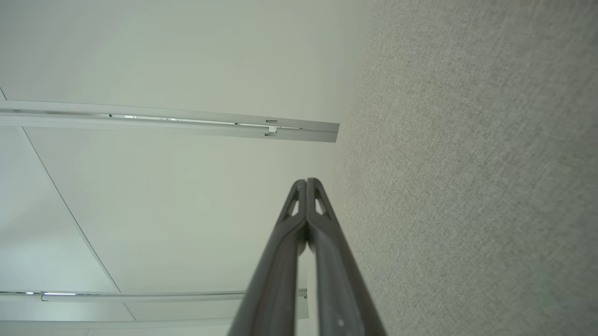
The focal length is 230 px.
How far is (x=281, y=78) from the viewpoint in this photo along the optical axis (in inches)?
25.54

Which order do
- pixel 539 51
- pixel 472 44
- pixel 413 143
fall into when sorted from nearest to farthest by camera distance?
pixel 539 51, pixel 472 44, pixel 413 143

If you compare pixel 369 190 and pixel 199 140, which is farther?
pixel 199 140

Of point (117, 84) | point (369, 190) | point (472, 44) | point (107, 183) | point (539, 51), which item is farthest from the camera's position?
point (107, 183)

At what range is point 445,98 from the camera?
0.547ft

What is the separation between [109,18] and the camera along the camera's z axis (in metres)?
0.511

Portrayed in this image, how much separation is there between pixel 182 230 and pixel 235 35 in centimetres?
71.6

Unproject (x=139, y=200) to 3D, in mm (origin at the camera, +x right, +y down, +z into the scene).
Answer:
(-542, 114, 780)

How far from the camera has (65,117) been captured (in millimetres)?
606

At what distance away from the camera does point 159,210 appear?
817 mm

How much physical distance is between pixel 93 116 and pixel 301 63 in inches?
23.34

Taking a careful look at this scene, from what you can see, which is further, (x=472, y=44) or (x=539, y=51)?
(x=472, y=44)

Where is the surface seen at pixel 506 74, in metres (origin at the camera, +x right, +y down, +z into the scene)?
(0.117, -0.052, 0.125)

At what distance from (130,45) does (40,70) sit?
0.817ft

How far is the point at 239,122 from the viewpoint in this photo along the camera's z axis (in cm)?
69.8

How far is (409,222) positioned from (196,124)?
64.5cm

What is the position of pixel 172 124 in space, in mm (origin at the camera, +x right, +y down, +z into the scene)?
(-364, -124, 663)

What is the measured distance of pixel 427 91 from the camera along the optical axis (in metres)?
0.187

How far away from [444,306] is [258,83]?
628mm

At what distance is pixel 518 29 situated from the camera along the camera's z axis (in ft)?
0.388

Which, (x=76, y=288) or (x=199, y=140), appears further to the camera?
(x=76, y=288)

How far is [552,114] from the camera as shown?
0.104 meters

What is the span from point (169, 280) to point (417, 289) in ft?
3.863
